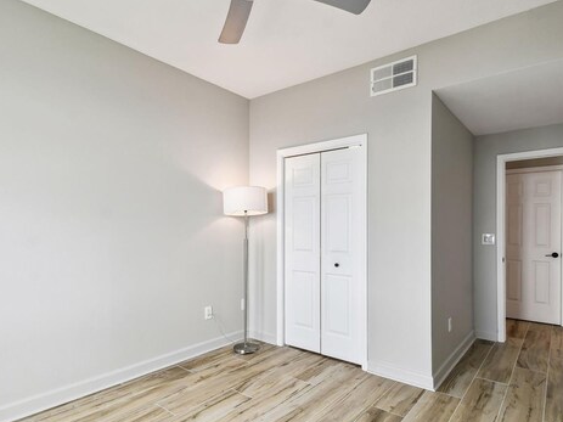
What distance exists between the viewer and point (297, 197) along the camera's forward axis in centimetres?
366

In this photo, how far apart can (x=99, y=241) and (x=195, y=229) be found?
2.97ft

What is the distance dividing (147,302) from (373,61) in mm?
2858

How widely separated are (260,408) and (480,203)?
3.23 meters

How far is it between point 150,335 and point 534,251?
15.2ft

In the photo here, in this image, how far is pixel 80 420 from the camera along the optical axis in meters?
2.28

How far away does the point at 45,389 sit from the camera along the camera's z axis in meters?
2.40

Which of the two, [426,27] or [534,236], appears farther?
[534,236]

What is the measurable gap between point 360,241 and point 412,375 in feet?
3.79

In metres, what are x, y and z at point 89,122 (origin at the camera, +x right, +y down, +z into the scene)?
(-1.45, -0.67, 2.69)

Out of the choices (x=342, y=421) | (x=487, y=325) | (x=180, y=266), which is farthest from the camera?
(x=487, y=325)

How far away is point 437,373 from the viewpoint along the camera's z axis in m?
2.79

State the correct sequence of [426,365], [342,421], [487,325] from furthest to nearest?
[487,325] > [426,365] > [342,421]

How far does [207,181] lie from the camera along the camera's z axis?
3556 millimetres

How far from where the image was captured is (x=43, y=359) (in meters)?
2.40

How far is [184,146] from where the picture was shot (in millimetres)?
3353

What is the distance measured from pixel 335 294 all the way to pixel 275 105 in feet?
6.85

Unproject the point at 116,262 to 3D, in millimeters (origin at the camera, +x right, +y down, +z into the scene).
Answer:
(-1319, 410, 2808)

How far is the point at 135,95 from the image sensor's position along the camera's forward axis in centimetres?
299

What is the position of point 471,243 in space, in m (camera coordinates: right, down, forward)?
(2.13, 0.37, 3.92)

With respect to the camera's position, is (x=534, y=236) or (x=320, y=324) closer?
(x=320, y=324)

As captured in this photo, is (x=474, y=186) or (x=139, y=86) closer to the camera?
(x=139, y=86)

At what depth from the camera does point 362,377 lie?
2.93m
